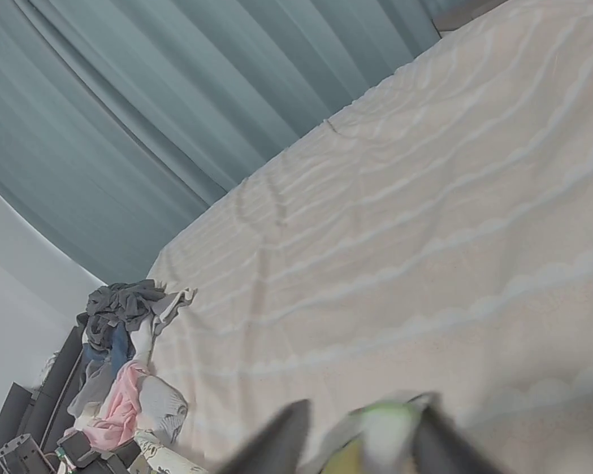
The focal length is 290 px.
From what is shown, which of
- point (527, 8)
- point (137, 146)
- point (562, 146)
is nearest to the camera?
point (562, 146)

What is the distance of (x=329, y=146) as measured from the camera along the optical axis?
0.703 m

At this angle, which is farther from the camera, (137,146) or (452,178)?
(137,146)

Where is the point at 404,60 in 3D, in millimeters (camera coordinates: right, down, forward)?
(416, -729, 1038)

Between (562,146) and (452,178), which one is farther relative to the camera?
(452,178)

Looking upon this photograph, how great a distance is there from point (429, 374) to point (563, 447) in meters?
0.102

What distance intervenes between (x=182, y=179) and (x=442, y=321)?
157.0 centimetres

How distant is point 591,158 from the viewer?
156mm

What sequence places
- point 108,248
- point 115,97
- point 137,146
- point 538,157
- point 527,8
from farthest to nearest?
1. point 108,248
2. point 137,146
3. point 115,97
4. point 527,8
5. point 538,157

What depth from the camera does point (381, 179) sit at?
419 mm

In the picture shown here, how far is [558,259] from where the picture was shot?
6.08 inches

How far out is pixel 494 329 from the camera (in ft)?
0.546

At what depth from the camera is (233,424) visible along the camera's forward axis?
29.0 cm

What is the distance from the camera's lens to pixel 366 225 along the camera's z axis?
368 millimetres

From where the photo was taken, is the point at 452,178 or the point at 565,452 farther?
the point at 452,178

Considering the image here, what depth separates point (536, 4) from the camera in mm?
259

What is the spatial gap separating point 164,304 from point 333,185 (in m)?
0.528

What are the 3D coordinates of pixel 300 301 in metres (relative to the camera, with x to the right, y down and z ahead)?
(0.004, 0.081, 0.361)

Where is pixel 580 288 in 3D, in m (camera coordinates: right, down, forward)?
(0.180, 0.032, 0.131)

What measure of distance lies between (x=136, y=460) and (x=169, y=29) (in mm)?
1440

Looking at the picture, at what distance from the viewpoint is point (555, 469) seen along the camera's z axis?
0.087 metres

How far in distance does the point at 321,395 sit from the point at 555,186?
0.276 metres

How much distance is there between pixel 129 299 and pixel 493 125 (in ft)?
2.865
